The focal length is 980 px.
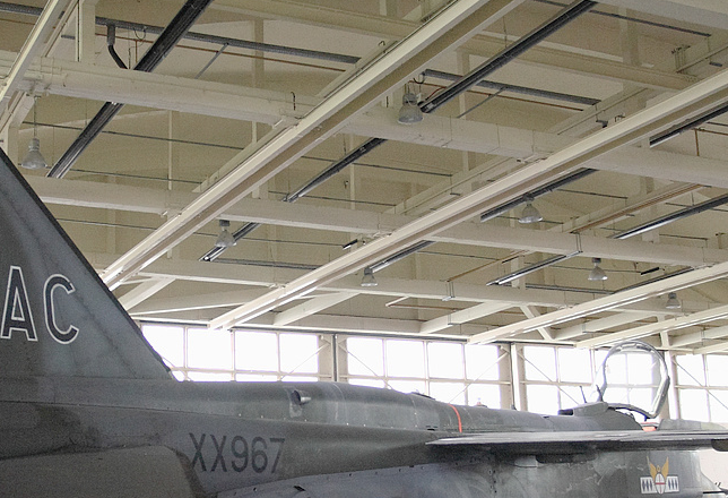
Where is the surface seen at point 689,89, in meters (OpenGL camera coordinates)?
(4.27, 2.09, -14.11)

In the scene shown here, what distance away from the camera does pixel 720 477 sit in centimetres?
3810

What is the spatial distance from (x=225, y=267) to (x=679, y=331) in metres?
20.7

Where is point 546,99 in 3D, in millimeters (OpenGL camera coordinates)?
(2880, 2389, -16724)

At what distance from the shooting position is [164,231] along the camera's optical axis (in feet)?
60.2

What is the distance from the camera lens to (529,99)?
17.6 m

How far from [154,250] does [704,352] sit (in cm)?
2525

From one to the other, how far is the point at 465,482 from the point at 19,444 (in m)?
3.23

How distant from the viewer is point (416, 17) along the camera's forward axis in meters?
12.1

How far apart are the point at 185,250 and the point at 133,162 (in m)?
4.70

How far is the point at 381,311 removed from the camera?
1238 inches

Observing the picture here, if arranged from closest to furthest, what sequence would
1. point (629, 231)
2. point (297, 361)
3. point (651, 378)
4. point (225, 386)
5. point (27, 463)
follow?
point (27, 463)
point (225, 386)
point (651, 378)
point (629, 231)
point (297, 361)

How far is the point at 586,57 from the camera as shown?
15.3 meters

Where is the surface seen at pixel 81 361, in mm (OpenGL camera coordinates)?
(-1639, -653, -5524)

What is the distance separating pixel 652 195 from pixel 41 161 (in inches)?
478

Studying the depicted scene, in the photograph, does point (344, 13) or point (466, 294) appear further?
point (466, 294)

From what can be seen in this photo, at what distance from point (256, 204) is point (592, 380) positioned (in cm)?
2168

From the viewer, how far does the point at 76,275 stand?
5.61m

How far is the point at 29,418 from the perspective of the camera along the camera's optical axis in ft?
16.3

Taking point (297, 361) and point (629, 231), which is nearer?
point (629, 231)

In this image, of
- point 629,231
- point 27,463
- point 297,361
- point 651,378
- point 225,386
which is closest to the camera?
point 27,463

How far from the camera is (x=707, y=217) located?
92.8ft

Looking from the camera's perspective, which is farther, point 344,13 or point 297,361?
point 297,361
